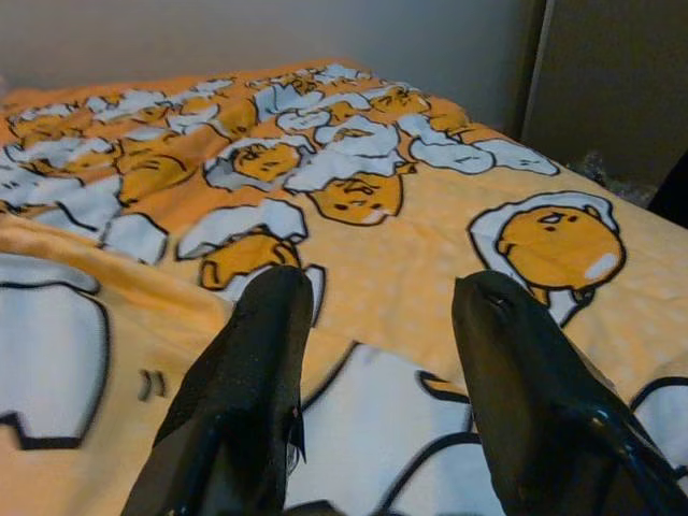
The estimated depth of pixel (155, 241) from the camera is 480 mm.
Comparing how far pixel (115, 240) and pixel (607, 263) are from the camera, the nearer is pixel (607, 263).
From the viewpoint of this photo, pixel (325, 284) is 410 mm away.
Out of pixel (185, 149) and pixel (232, 331), the one further from the camera is pixel (185, 149).
Seen from the camera, pixel (275, 198) lies at a depth of 545 mm.
The distance from pixel (115, 240) to pixel (232, 331) is 471 mm.
